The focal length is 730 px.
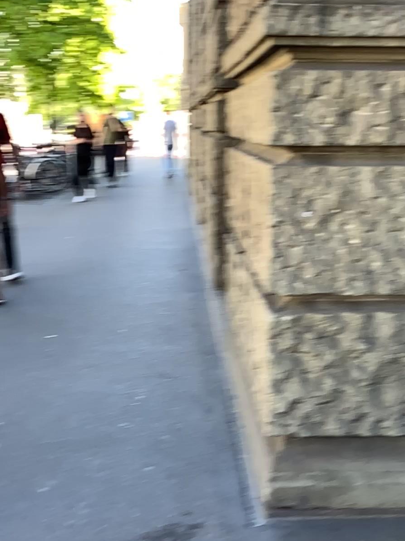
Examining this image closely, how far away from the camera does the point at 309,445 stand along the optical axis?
2606 millimetres

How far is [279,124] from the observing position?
2341 millimetres

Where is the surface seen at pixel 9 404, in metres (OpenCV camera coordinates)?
(-0.94, 0.65, 3.61)

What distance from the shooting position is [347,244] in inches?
96.2

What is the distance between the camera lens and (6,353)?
4374 millimetres

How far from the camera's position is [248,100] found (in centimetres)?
240

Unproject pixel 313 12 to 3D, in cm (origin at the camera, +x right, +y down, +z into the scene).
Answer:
(35, -82, 227)

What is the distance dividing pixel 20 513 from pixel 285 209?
1424 millimetres

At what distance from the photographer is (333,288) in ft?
8.12

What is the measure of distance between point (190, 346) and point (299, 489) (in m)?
2.04

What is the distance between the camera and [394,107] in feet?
7.68

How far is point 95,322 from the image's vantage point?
5.03 meters

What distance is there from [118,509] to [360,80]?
172 centimetres

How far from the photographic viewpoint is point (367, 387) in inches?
100

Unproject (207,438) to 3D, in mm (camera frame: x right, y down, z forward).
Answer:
(23, 738, 3232)

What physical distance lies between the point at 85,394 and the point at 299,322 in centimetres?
163
